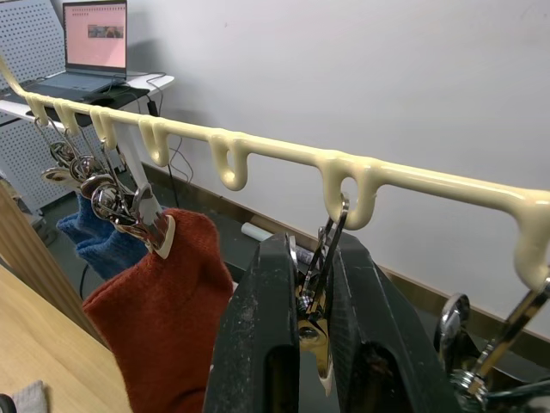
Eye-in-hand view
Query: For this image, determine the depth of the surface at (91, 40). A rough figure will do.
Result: 111 centimeters
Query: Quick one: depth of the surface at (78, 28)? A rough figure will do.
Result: 112 centimeters
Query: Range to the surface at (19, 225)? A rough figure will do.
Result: 43 centimeters
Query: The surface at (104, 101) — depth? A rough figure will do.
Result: 96 centimeters
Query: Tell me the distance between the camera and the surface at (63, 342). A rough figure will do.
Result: 33 centimeters
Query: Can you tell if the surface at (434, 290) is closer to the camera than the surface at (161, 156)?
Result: No
